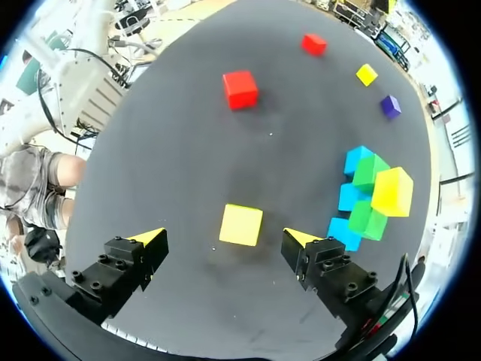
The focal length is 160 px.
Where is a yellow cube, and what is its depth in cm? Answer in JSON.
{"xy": [241, 221], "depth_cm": 12.0}
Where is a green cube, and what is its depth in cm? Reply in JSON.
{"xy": [359, 218], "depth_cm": 10.2}
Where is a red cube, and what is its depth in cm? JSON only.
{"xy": [239, 83], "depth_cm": 14.0}
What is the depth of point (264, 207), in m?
0.150
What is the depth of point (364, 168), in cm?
11.3
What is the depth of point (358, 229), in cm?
9.9
